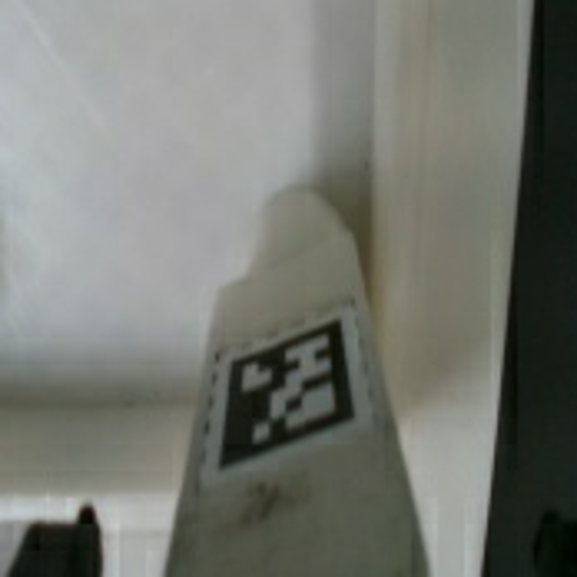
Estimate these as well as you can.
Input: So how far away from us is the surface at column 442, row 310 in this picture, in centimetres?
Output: The surface at column 442, row 310 is at a depth of 11.9cm.
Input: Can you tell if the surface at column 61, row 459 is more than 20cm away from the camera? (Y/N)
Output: N.
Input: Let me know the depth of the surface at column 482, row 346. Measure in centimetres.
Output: The surface at column 482, row 346 is at a depth of 12.0cm.
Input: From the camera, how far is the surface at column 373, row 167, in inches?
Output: From the lens, the surface at column 373, row 167 is about 5.4in away.
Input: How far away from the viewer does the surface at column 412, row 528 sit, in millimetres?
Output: The surface at column 412, row 528 has a depth from the camera of 62mm.
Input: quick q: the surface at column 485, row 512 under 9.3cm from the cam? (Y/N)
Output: N.
